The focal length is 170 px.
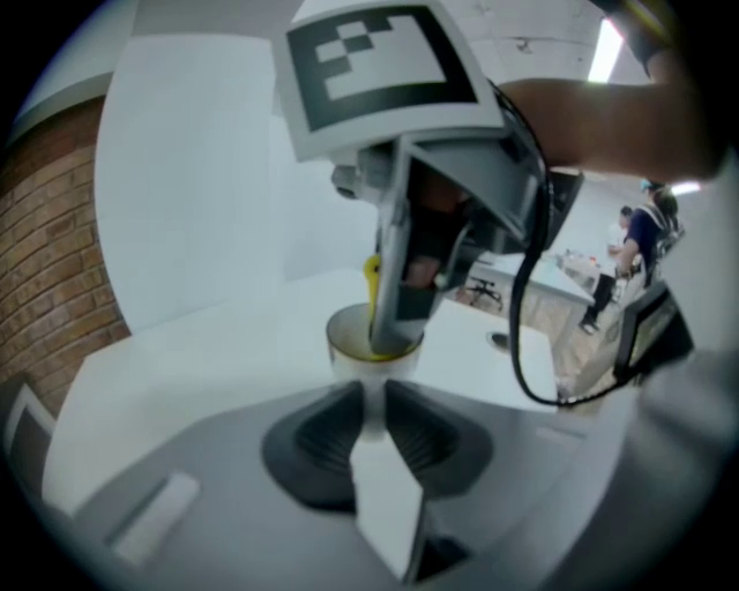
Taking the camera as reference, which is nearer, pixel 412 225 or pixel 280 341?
pixel 412 225

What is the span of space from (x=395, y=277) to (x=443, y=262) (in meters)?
0.030

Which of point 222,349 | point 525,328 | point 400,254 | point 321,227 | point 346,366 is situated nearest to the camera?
point 400,254

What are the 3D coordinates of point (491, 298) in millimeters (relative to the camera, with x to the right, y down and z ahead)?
(1667, 42, 2127)

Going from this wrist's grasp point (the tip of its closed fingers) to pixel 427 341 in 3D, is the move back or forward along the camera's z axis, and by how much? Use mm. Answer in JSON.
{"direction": "forward", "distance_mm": 138}

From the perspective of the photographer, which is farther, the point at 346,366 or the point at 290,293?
the point at 290,293

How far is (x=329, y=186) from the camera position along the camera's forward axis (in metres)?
0.613

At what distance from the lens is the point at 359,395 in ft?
0.286

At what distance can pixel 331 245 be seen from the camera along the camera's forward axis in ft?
2.354

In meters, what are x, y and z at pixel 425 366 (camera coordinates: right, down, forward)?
(0.069, 0.089, 0.204)

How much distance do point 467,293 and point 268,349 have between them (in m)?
2.308

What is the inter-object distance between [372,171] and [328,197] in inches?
26.41

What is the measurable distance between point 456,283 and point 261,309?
0.352 m

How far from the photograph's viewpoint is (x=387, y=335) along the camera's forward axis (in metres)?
0.115

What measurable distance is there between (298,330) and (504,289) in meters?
3.058

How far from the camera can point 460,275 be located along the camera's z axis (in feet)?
0.452

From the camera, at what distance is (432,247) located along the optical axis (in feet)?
0.301

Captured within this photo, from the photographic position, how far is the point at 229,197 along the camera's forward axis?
28.8cm

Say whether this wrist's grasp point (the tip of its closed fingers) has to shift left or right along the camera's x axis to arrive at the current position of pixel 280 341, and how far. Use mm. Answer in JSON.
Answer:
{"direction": "left", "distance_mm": 146}

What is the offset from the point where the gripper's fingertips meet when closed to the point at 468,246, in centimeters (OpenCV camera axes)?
(7.2, -9.4, 2.0)

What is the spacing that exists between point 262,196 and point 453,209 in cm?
43.7

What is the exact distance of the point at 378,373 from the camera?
107mm

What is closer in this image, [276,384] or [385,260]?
[385,260]

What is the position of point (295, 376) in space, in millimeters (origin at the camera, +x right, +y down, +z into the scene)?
(-90, 98, 188)

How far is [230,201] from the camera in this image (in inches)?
11.53

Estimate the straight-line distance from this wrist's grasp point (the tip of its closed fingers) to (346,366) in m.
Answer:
0.024

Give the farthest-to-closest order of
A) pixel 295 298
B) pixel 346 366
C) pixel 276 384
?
1. pixel 295 298
2. pixel 276 384
3. pixel 346 366
